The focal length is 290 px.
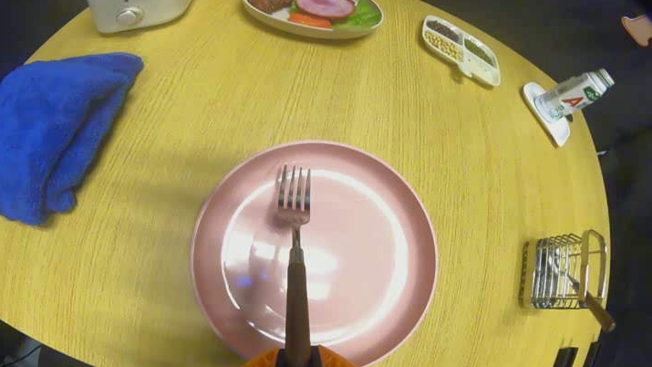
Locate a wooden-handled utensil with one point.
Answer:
[587,297]

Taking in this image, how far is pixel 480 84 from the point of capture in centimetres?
42.7

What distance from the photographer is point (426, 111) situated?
1.134 feet

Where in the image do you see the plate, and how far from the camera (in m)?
(377, 196), 0.262 m

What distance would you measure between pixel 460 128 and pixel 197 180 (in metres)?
0.321

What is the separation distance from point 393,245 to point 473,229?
0.117 metres

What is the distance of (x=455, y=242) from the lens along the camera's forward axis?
11.24 inches

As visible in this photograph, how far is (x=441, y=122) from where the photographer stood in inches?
13.67

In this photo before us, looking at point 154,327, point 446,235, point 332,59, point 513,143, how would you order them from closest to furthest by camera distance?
point 154,327
point 446,235
point 332,59
point 513,143

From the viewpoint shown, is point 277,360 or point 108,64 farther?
point 108,64

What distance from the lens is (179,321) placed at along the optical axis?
18.2 centimetres

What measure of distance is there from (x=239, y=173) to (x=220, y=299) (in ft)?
0.367

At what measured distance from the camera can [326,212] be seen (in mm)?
248

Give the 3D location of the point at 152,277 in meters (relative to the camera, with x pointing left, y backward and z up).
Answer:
(0.136, -0.190, -0.079)

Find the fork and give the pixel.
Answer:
[295,260]

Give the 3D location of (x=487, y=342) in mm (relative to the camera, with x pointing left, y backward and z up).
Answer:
(-195, -253, -199)

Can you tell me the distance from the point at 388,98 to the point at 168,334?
1.165 ft

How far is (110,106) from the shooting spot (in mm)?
185

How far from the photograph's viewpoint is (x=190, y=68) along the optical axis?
27.4cm

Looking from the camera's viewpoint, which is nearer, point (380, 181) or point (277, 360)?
point (277, 360)
